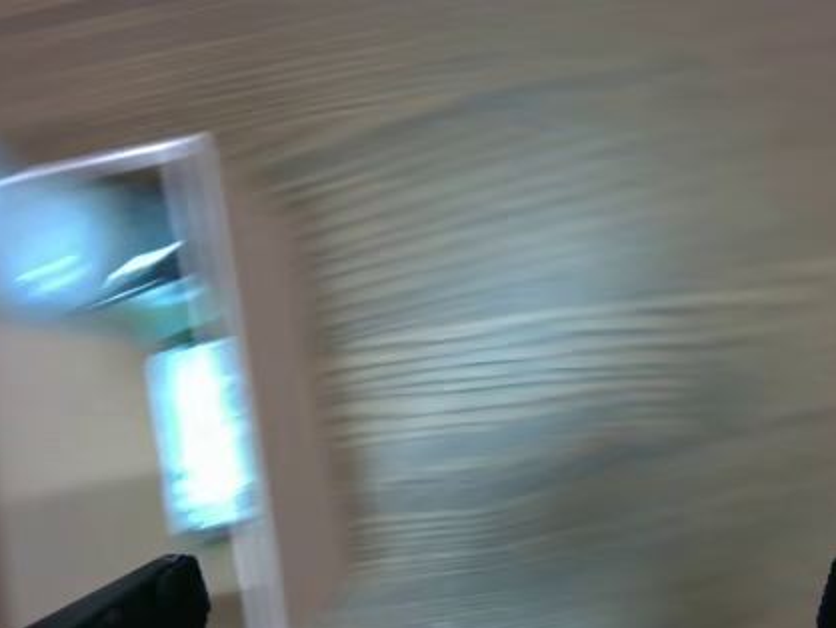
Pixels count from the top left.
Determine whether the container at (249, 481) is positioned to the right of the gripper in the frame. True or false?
false
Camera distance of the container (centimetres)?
23.1 cm
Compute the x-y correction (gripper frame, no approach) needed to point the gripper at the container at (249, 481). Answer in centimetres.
left by 9.1 cm, down by 6.5 cm
